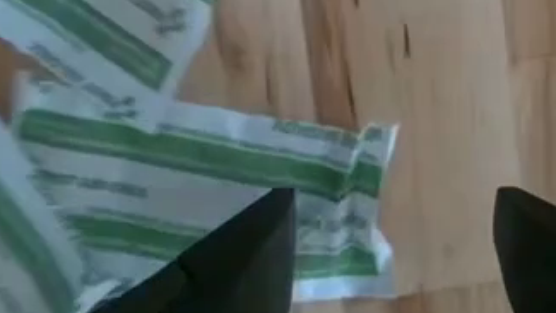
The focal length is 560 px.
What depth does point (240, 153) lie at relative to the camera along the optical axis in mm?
120

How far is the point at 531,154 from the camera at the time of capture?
120 millimetres

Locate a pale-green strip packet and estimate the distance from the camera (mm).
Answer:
(206,190), 121 mm

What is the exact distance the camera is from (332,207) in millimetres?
121

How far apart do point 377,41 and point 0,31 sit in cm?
7.7

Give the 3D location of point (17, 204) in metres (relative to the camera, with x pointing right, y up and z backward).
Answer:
(-0.052, -0.009, -0.122)

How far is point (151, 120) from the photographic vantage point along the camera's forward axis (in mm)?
119

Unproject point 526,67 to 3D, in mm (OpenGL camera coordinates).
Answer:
(55, 20, -117)

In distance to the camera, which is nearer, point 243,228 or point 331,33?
point 243,228

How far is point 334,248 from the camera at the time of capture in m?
0.12

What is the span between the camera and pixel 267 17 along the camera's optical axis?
0.12m

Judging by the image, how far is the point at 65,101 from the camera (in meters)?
0.12

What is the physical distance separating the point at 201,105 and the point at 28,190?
3.9 cm

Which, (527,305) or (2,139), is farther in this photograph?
(2,139)

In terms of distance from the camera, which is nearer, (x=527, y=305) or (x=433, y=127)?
(x=527, y=305)

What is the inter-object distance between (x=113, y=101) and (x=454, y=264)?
0.08m

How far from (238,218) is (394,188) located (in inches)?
1.73

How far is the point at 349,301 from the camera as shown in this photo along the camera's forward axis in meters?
0.13
